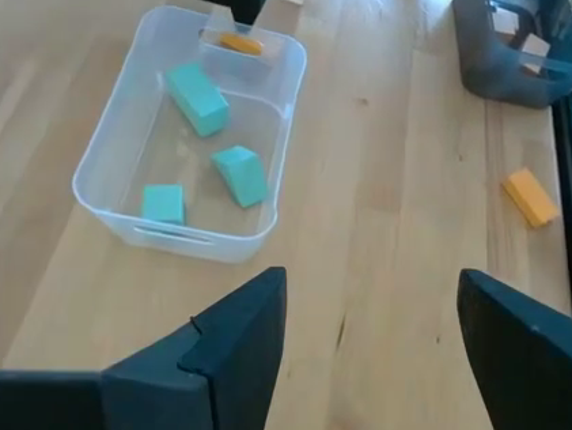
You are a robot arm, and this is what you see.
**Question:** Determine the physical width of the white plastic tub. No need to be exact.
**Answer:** Around 163mm, I'd say.

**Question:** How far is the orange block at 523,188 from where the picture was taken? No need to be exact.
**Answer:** The orange block at 523,188 sits about 476mm away.

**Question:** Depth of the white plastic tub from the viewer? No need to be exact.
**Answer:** I'd say 404mm.

